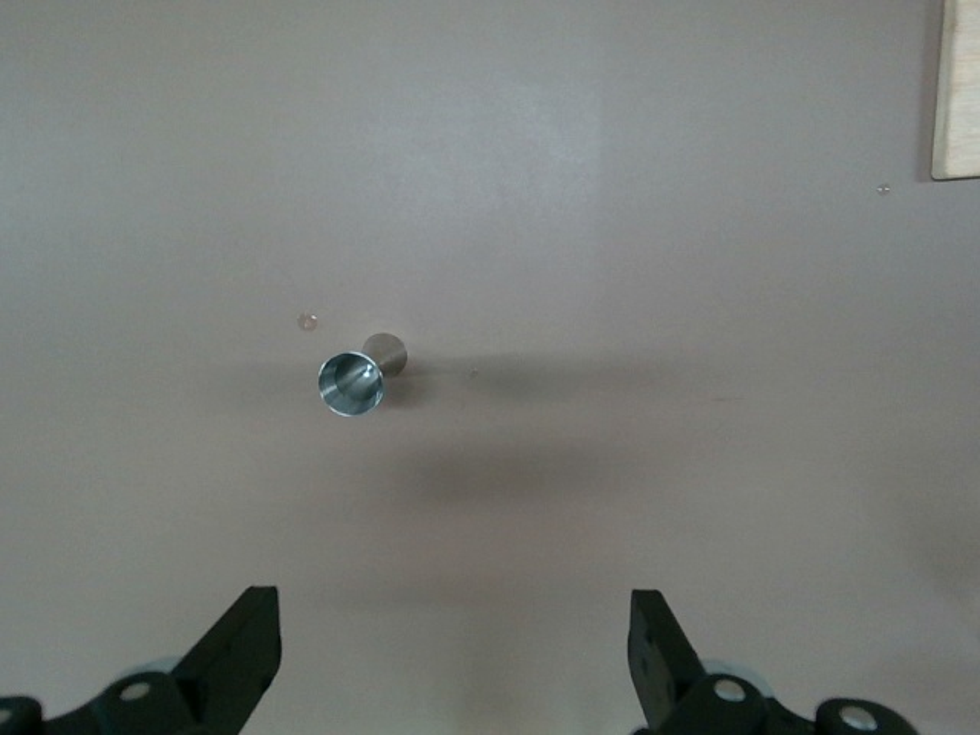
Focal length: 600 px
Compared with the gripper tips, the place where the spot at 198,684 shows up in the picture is lower.
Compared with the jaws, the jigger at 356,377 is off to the left.
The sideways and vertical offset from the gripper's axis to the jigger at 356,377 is 9.6cm left and 3.5cm up.
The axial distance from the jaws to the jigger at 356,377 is 28.7cm.
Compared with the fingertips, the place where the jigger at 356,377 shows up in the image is higher.
